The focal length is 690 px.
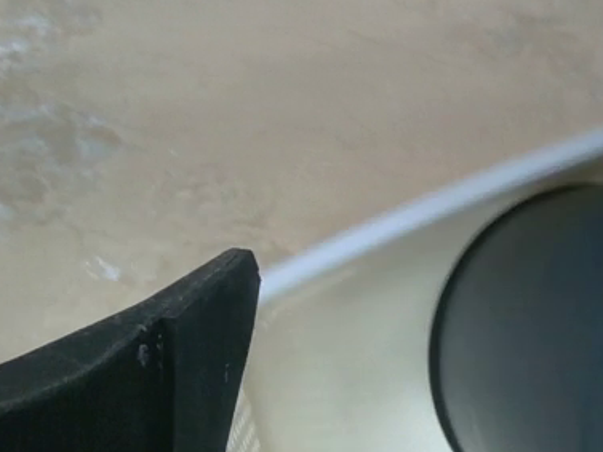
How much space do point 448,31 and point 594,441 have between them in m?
0.329

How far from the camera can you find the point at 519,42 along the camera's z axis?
1.531 ft

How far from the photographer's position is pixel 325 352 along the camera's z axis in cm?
45.6

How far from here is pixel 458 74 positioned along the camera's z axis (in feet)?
1.526

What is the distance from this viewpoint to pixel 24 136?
1.523 ft

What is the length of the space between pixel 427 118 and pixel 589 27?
141 millimetres

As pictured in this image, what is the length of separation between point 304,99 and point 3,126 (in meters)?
0.184

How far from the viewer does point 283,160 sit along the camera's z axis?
46.3cm

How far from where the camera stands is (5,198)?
46.2cm

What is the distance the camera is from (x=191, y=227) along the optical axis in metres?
0.461

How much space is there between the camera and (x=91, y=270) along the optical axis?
460 mm

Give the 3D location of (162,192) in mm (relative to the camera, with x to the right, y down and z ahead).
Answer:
(-85, -22, 462)

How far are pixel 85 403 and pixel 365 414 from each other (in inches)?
15.31

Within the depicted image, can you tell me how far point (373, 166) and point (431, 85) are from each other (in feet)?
0.229

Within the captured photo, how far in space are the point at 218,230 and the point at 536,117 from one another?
22.9 cm

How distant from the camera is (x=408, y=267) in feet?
1.502

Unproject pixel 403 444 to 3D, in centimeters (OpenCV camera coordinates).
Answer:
(6.8, 14.2, 45.3)

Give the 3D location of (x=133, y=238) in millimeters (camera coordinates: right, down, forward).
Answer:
(-102, 7, 461)
